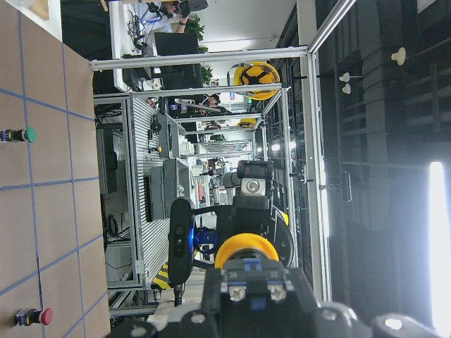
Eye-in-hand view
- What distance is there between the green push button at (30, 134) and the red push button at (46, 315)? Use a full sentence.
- A string stretched from the green push button at (30, 134) to the red push button at (46, 315) would measure 44.4 cm.
